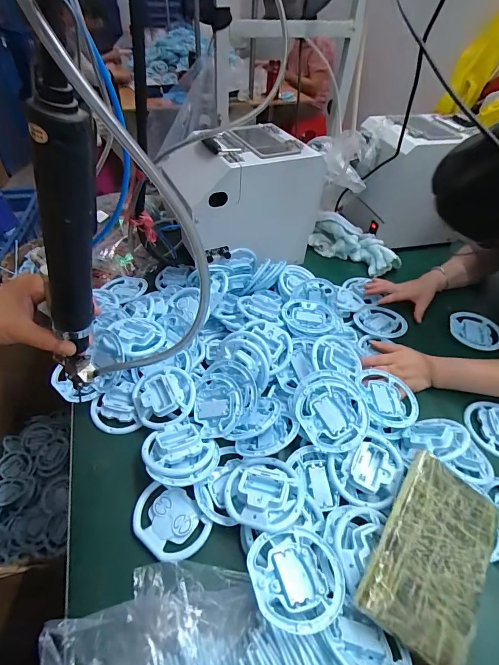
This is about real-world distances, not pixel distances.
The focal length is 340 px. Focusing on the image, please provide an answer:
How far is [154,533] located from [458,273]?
824mm

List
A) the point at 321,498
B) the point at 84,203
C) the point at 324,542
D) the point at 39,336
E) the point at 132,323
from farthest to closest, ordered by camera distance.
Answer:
the point at 132,323 > the point at 321,498 > the point at 324,542 > the point at 39,336 > the point at 84,203

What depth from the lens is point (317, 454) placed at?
20.47 inches

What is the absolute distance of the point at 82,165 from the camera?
0.216 metres

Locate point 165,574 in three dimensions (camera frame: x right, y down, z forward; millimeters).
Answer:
(-102, 291, 418)

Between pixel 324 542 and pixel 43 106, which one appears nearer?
pixel 43 106

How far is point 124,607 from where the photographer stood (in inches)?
15.12

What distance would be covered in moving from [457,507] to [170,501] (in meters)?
0.371

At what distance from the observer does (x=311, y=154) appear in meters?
0.671

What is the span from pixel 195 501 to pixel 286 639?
18.4 centimetres

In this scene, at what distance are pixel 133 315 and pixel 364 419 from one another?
0.437 metres

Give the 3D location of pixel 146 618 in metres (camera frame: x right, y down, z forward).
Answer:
(-0.114, 0.313, 0.381)

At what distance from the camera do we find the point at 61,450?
1085 millimetres

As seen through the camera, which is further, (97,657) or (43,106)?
(97,657)

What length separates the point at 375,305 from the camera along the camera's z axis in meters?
0.780

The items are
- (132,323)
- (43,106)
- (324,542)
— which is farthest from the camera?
(132,323)

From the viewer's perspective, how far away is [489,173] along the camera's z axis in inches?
18.61

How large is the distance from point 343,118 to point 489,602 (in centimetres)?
122.8

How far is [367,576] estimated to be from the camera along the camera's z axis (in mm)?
398

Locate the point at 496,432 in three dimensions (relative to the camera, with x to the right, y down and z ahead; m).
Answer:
(0.394, 0.159, 0.575)

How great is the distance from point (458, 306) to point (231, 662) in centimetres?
78.4

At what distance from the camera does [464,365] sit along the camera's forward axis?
631 millimetres

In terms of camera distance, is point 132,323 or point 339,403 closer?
point 339,403
